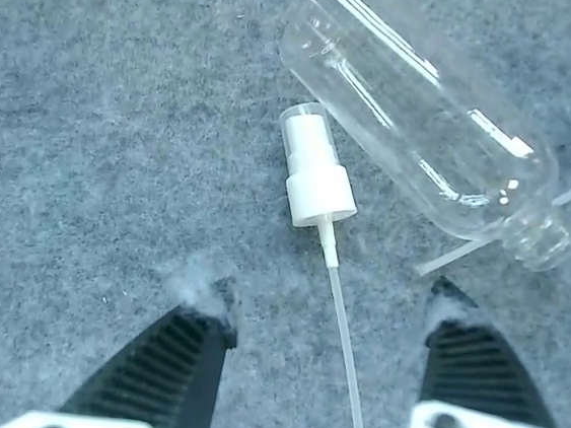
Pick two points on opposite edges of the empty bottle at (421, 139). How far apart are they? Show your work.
True size: about 5.2 cm
Endpoints: (387, 174), (485, 77)
Size in pixels = sqrt((485 - 387)^2 + (174 - 77)^2) = 138 px
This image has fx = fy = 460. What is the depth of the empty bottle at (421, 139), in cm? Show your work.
Distance from the camera = focal length * true size / size in pixels = 460 * 5.2 / 138 = 17.3 cm
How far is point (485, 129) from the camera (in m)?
0.170
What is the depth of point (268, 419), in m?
0.166
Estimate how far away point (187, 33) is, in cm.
19.3
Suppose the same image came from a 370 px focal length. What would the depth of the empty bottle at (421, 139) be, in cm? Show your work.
Distance from the camera = focal length * true size / size in pixels = 370 * 5.2 / 138 = 13.9 cm
